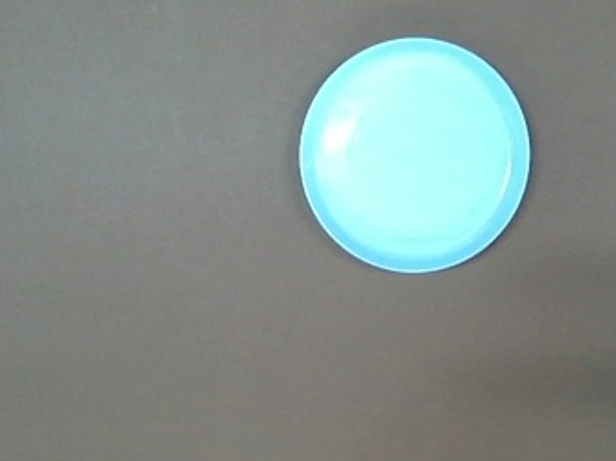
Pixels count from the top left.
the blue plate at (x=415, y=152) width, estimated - 18.3 cm
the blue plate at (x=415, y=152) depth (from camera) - 58.2 cm
